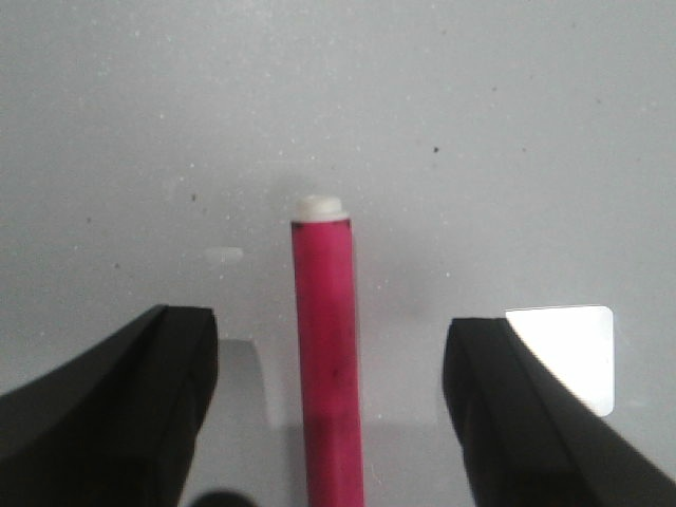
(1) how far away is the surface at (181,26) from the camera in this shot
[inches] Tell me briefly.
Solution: In camera coordinates, the surface at (181,26) has a depth of 5.8 inches.
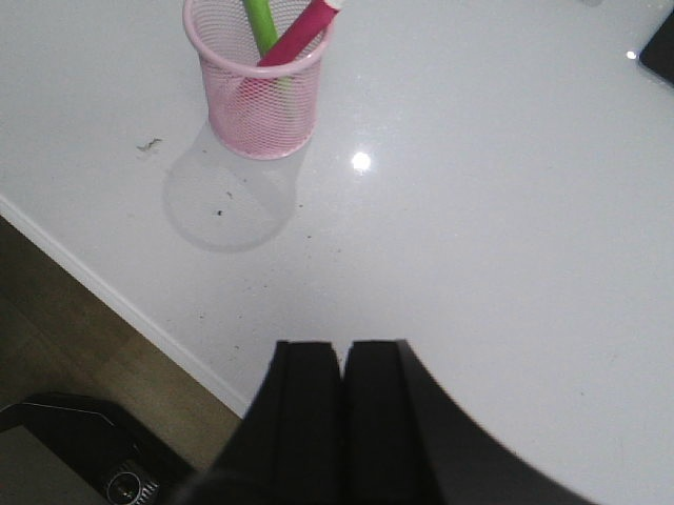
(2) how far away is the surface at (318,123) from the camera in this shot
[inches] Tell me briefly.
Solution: In camera coordinates, the surface at (318,123) has a depth of 16.2 inches.
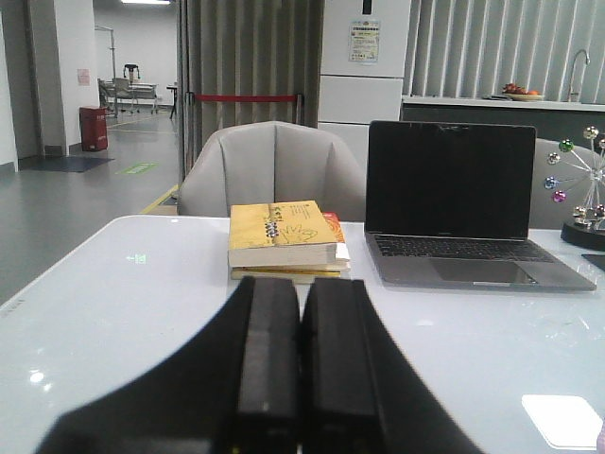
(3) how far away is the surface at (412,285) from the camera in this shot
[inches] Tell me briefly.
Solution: In camera coordinates, the surface at (412,285) has a depth of 26.2 inches.
